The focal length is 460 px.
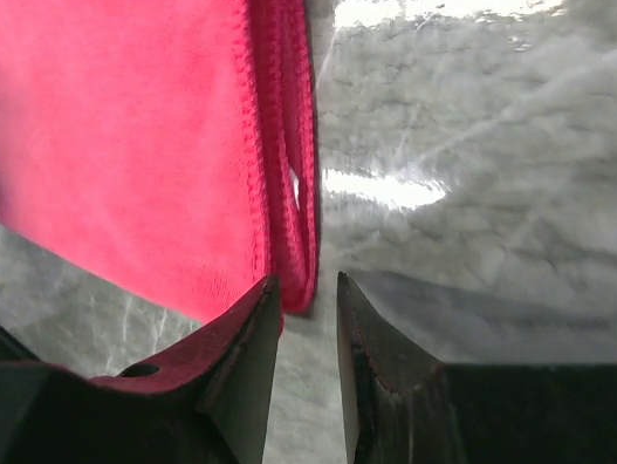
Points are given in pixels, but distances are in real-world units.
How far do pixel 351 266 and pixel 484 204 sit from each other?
5.1cm

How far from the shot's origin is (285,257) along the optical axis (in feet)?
0.520

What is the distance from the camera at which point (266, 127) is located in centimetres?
14.4

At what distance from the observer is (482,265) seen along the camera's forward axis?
0.127 m

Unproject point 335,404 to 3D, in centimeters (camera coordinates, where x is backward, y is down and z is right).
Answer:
(-18.1, 6.8, 1.1)

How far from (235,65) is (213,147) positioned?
0.101 ft

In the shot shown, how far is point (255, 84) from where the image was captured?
0.453 feet

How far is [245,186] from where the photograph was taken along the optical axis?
154 millimetres

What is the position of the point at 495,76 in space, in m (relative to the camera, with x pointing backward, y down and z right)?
(-0.111, -0.038, 0.046)

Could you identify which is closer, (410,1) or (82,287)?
(410,1)

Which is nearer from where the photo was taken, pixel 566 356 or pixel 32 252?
pixel 566 356

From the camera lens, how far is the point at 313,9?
5.44 inches

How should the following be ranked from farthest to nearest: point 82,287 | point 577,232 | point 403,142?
point 82,287
point 403,142
point 577,232

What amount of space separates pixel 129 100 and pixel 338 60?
0.093 metres

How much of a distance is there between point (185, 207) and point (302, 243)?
2.06 inches

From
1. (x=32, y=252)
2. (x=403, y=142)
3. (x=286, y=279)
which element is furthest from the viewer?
(x=32, y=252)

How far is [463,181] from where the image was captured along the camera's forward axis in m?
0.124

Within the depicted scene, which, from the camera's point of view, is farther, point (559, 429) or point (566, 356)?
point (566, 356)

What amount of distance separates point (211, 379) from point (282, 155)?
0.088 meters

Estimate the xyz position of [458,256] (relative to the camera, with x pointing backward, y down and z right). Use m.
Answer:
(-0.131, 0.007, 0.043)

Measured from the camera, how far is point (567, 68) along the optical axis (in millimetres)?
101

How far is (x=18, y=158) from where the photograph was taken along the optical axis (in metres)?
0.270

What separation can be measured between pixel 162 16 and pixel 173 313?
5.64 inches
